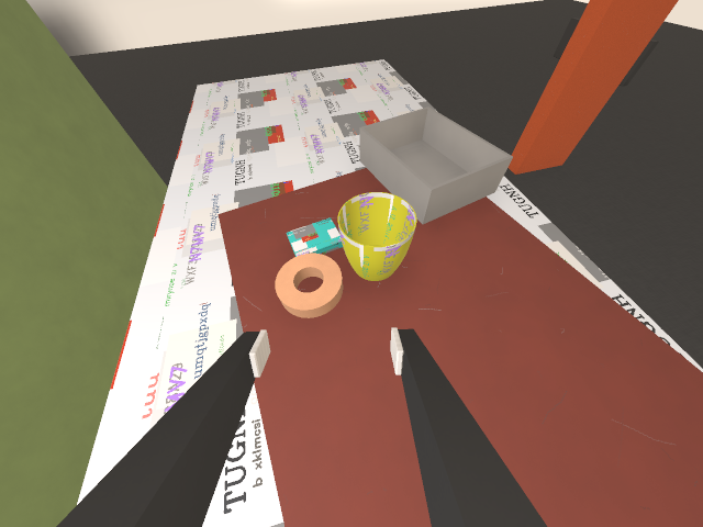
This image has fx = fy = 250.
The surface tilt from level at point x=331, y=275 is 0 deg.
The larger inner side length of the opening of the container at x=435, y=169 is 16 cm.
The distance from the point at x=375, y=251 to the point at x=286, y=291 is 10 cm.
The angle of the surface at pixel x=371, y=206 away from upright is 4 deg.
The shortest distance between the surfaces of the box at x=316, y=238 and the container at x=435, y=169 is 10 cm.
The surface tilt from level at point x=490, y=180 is 90 deg.
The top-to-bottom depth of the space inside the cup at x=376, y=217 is 7 cm.
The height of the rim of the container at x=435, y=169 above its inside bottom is 5 cm.
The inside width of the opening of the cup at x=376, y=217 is 7 cm.
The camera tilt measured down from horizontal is 54 deg.
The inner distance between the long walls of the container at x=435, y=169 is 12 cm.
